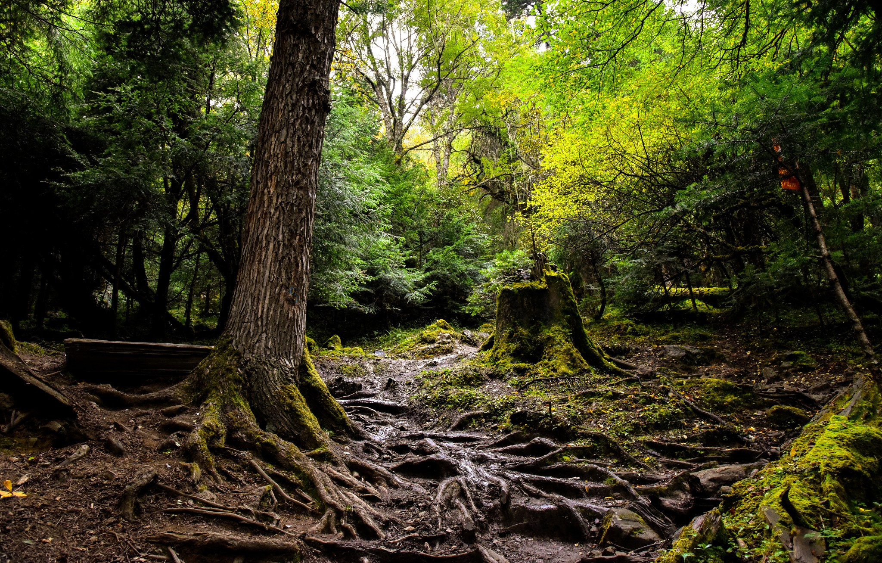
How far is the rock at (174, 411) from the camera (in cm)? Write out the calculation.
Edges: (161, 413), (187, 407)
Actual span ≈ 26.1 cm
Apparent span = √((187 − 161)² + (413 − 407)²) = 27 px
Focal length ≈ 390 px
Depth = focal length × actual span ÷ apparent span = 390 × 26.1 ÷ 27 = 377.0 cm
